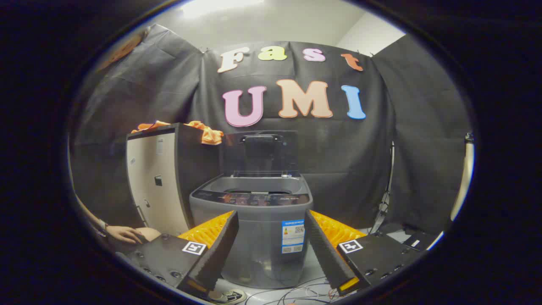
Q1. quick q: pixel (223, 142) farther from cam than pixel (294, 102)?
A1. No

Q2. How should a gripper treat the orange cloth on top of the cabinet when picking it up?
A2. Pinch a loose fold and lift gently.

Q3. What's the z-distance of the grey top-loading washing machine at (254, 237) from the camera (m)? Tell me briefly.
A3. The grey top-loading washing machine at (254, 237) appears at a camera distance of 0.331m.

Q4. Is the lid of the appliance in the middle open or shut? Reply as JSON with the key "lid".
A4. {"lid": "open"}

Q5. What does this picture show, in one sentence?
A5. A fisheye view between two gripper fingers with yellow inner faces shows a grey top-loading washing machine in front of a black curtain with colourful letters reading "Fast UMI", next to a cabinet with an orange cloth on top.

